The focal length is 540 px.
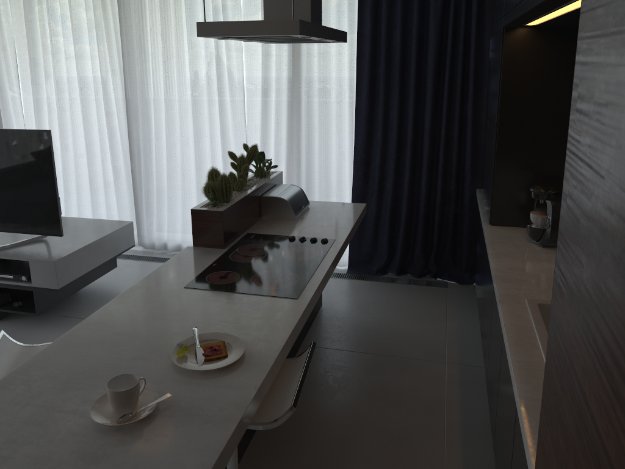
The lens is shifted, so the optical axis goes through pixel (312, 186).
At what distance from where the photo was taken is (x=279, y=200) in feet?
10.6

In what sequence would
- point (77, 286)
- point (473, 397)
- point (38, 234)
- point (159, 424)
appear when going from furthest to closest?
point (77, 286) → point (38, 234) → point (473, 397) → point (159, 424)

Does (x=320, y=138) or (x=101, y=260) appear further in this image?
(x=320, y=138)

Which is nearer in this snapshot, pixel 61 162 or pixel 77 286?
pixel 77 286

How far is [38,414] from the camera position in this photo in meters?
1.48

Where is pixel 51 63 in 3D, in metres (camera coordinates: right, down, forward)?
(-2.35, -1.10, 4.86)

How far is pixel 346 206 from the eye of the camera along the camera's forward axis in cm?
356

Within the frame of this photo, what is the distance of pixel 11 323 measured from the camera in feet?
11.8

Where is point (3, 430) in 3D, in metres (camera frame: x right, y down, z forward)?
(-0.81, 0.64, 1.42)

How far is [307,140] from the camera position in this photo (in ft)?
14.3

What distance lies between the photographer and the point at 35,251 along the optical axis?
3519mm

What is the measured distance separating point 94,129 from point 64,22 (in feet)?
3.11

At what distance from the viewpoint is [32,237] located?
3712 mm

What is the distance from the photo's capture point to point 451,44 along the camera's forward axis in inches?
152

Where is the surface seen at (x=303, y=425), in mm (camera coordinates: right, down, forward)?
(-42, 1145, 2577)

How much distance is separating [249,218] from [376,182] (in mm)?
1425

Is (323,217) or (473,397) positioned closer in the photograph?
(473,397)

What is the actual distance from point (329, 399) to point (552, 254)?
1.34m

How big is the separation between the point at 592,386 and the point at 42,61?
5.34 m

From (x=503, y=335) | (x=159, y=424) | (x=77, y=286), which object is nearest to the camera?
(x=159, y=424)

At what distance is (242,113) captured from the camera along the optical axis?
445 centimetres

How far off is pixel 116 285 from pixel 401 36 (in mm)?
2891

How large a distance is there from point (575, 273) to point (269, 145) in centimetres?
403
